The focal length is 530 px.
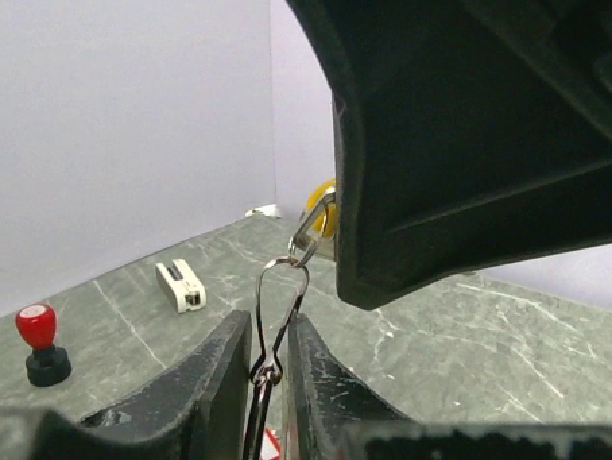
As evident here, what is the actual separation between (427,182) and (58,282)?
70.7cm

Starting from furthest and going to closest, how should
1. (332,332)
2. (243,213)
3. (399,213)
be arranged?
(243,213) → (332,332) → (399,213)

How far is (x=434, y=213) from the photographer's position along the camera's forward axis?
10.5 cm

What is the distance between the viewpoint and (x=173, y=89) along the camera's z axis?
77.0cm

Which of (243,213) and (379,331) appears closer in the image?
(379,331)

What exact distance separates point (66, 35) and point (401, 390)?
55.6 centimetres

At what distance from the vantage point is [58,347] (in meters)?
0.518

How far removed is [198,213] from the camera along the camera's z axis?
0.867 metres

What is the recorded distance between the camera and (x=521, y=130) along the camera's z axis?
86 millimetres

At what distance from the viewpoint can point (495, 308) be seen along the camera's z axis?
2.061 feet

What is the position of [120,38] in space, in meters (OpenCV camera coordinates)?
(-0.240, -0.247, 0.688)

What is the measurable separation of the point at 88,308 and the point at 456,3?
2.133 feet

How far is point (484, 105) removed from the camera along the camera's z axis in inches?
3.33

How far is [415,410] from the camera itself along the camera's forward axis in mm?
466

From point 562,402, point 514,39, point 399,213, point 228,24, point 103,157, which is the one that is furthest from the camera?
point 228,24

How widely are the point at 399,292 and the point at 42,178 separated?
634mm

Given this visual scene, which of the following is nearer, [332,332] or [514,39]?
[514,39]

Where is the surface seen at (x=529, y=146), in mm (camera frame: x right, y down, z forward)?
(36, -14, 88)

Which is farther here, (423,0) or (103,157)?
(103,157)

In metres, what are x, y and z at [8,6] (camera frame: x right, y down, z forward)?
(-0.325, -0.245, 0.578)

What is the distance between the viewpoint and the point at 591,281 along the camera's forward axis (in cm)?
68.1

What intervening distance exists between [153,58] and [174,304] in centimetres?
34.5

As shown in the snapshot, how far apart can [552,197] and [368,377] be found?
16.98 inches
